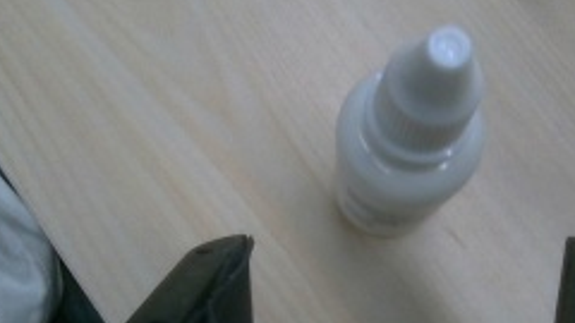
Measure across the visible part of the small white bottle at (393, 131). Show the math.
Actual size ≈ 2.9 cm
Edges: (336, 131), (482, 131)
Size in the image = 482 - 336 = 146 px
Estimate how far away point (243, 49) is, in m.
0.157
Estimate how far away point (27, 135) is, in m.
0.151
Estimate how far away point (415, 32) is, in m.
0.161
